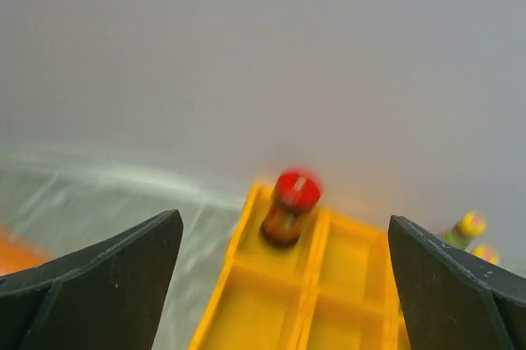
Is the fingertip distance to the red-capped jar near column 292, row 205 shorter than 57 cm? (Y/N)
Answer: Y.
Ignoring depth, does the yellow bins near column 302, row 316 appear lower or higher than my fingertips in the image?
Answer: The yellow bins near column 302, row 316 is lower in the image.
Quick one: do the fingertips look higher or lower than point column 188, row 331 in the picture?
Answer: In the picture, the fingertips appear higher than point column 188, row 331.
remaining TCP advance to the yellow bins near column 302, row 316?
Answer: 8.1 cm or so.
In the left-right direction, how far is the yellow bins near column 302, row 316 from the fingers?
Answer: Roughly 0.9 cm right for the yellow bins near column 302, row 316.
